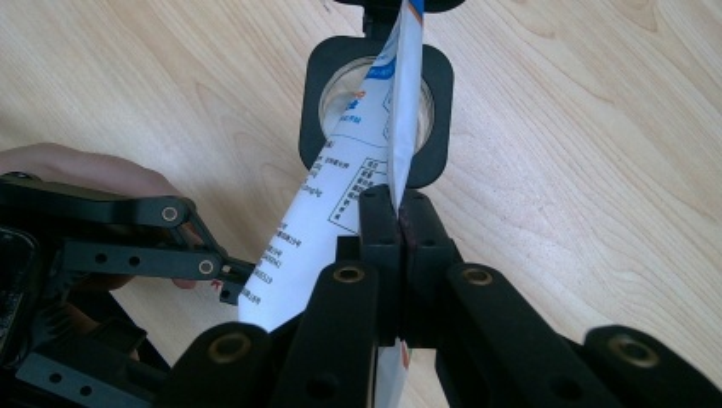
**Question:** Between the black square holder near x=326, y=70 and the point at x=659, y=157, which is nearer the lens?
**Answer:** The black square holder near x=326, y=70 is nearer the lens.

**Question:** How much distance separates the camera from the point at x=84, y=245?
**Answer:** Somewhere near 12 cm.

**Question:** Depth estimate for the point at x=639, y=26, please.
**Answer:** About 27 cm.

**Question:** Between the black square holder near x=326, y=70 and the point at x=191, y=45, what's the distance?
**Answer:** Close to 14 cm.

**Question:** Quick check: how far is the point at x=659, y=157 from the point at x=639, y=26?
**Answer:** Roughly 10 cm.

